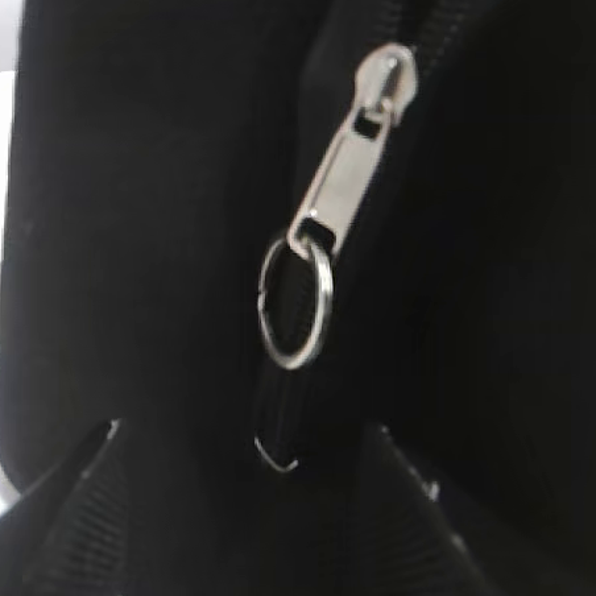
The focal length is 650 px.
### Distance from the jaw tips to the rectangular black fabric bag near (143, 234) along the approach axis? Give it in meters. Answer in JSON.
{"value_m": 0.032}

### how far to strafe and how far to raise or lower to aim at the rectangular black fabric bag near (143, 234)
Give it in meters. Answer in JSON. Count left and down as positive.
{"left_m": 0.022, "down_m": -0.036}

